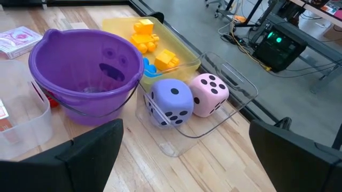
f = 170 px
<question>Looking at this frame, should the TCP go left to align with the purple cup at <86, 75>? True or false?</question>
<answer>true</answer>
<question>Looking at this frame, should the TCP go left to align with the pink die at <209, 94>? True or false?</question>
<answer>false</answer>
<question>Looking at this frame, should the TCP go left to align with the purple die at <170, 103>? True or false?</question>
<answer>true</answer>
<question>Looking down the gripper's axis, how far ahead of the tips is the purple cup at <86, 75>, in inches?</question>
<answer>about 10.5 inches</answer>
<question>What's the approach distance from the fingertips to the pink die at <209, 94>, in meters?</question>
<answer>about 0.268 meters</answer>
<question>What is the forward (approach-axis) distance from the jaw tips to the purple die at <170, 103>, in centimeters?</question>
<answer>about 21.1 centimeters</answer>
